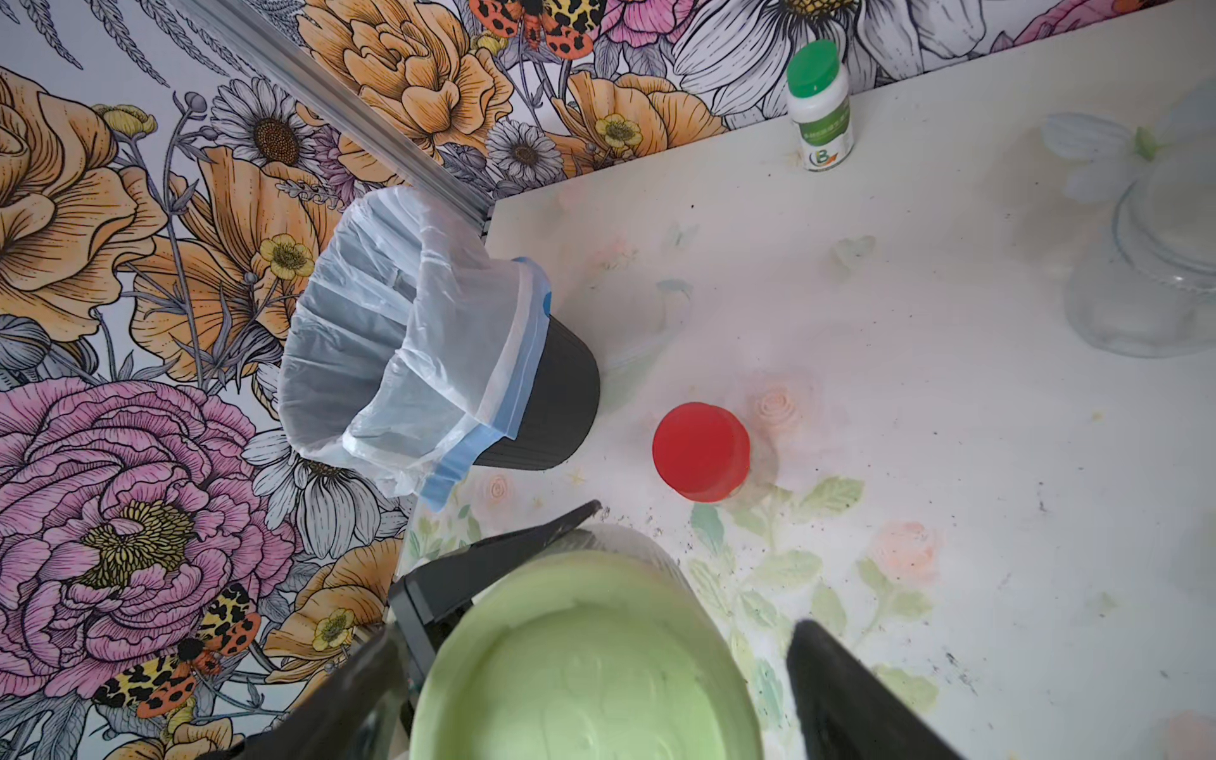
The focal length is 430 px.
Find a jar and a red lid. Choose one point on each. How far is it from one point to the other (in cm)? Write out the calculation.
Jar: pixel (817, 77), depth ≈ 36.3 cm
Red lid: pixel (703, 444), depth ≈ 31.5 cm
Offset across the image ≈ 30.8 cm
Depth offset = 36.3 - 31.5 = 4.8 cm
Straight-line distance = √(offset across the image² + depth offset²) = √(30.8² + 4.8²) = 31.2 cm
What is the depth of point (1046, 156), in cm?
34.6
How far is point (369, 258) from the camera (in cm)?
44.7
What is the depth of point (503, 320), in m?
0.347
